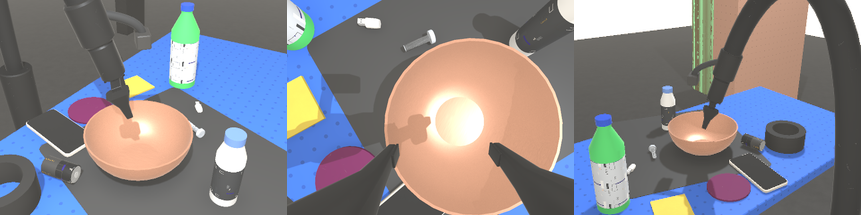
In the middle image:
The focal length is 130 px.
* **fingertip-to-bottle near 544,27 distance:** 18.3 centimeters
* **the tile near 301,107 offset from gripper (L/R):** left 21.3 centimeters
* **the tile near 301,107 forward distance from tips along the approach axis:** 10.2 centimeters
